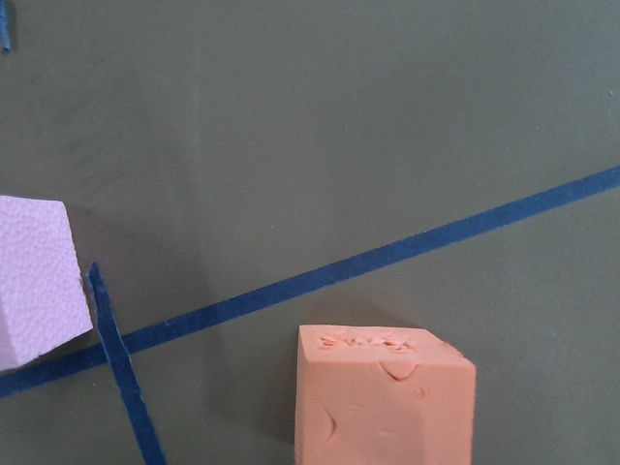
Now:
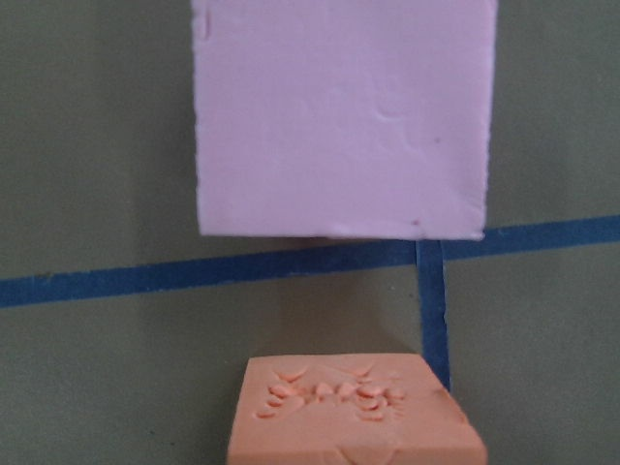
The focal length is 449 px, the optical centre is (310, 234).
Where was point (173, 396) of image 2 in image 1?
out of view
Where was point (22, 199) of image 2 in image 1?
out of view
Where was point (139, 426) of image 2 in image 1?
out of view
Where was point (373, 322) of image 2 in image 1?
[86, 413]
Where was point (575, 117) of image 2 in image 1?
[198, 229]
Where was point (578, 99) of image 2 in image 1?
[196, 216]
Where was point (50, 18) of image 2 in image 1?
out of view
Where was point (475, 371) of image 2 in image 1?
[177, 434]
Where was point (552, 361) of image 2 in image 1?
[237, 413]
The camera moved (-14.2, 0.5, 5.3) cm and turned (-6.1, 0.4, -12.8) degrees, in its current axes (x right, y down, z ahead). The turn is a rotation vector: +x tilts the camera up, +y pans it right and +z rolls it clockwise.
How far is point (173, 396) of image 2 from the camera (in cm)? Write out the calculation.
Match in image 1: out of view, so can't triangulate
Depth ~ 16.1 cm
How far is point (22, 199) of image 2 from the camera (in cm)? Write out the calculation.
Match in image 1: out of view, so can't triangulate
Depth ~ 14.9 cm
